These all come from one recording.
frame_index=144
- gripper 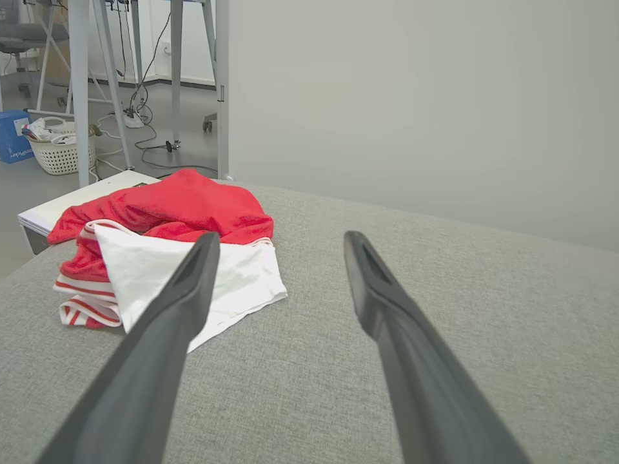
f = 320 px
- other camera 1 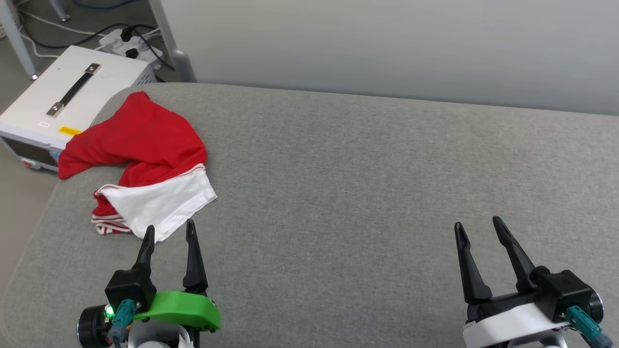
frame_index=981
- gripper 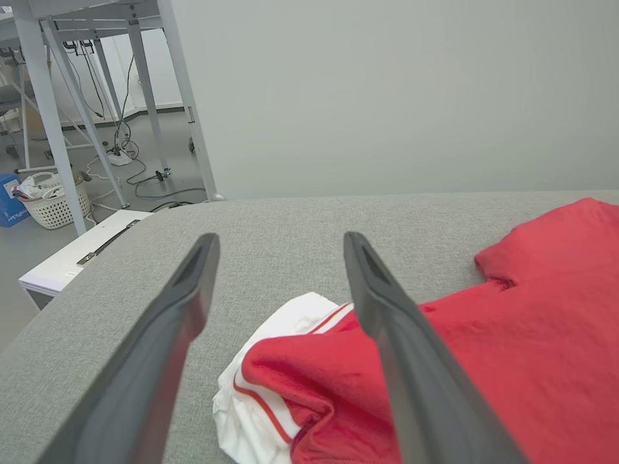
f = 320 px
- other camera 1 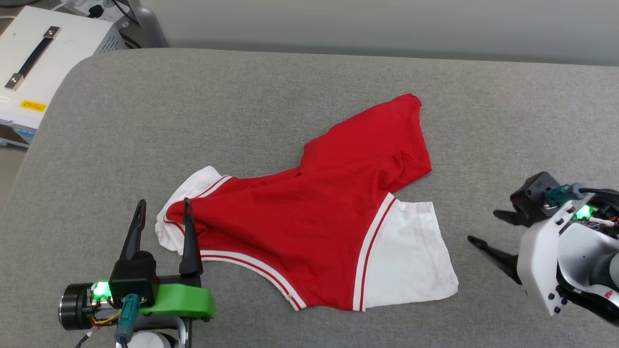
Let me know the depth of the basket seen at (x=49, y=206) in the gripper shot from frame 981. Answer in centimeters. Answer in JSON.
{"estimate_cm": 110.0}

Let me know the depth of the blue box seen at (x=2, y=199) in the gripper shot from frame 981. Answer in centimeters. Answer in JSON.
{"estimate_cm": 115.4}

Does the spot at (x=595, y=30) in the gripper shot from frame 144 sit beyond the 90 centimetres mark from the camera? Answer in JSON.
{"estimate": false}

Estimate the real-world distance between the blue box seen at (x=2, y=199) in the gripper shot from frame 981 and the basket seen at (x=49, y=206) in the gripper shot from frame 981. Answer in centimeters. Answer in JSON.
{"estimate_cm": 29.6}

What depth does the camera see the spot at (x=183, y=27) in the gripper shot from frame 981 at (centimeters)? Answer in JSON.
{"estimate_cm": 54.1}

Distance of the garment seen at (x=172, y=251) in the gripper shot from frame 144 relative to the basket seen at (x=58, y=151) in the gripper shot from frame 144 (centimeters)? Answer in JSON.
{"estimate_cm": 128.0}

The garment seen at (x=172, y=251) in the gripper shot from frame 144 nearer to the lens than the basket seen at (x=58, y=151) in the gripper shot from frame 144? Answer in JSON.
{"estimate": true}

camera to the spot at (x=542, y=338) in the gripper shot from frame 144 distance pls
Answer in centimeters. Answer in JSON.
{"estimate_cm": 28.4}

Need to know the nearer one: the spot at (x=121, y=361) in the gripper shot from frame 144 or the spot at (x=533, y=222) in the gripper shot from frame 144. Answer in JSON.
{"estimate": "spot at (x=121, y=361) in the gripper shot from frame 144"}

